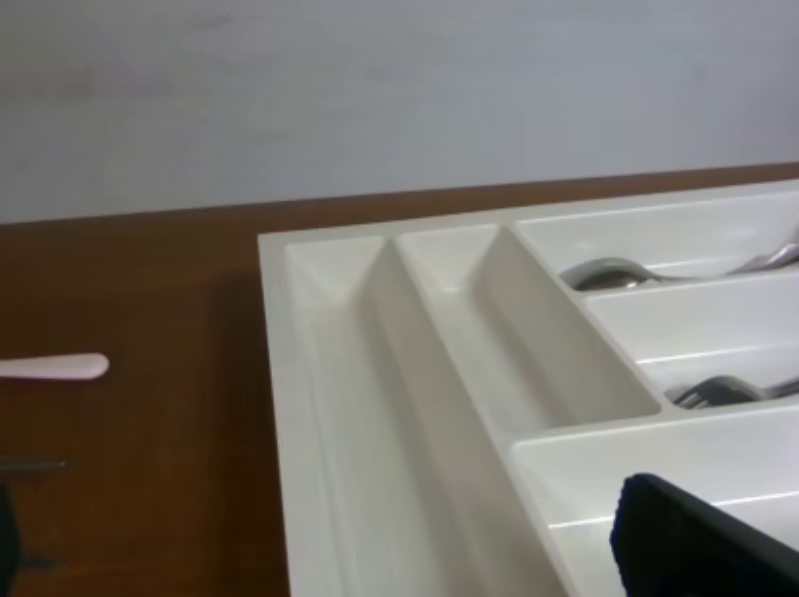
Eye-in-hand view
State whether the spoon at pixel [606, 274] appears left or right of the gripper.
Right
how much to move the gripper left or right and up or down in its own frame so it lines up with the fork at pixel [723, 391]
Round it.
Right 22 centimeters, then down 13 centimeters
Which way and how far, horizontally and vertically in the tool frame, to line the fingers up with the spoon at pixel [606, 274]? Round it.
Right 20 centimeters, then down 12 centimeters
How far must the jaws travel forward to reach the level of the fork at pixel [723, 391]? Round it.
21 centimeters
